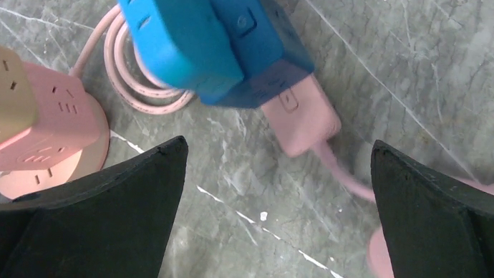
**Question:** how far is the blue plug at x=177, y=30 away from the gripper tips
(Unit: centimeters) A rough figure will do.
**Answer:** Around 7cm

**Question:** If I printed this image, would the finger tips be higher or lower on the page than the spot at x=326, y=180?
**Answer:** Higher

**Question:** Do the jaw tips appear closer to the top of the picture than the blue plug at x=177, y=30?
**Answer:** No

